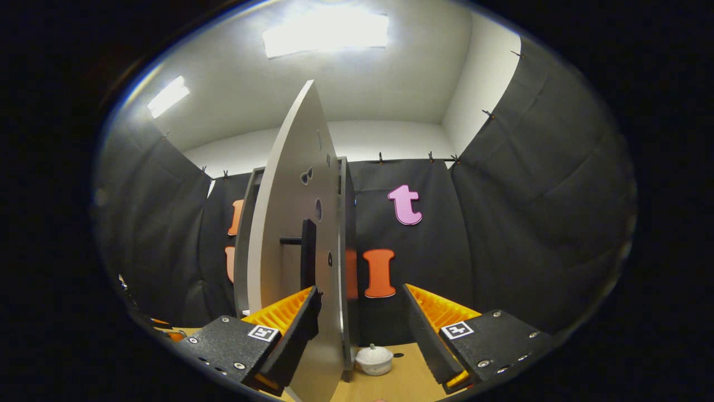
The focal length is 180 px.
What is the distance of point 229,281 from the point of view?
1.611 ft

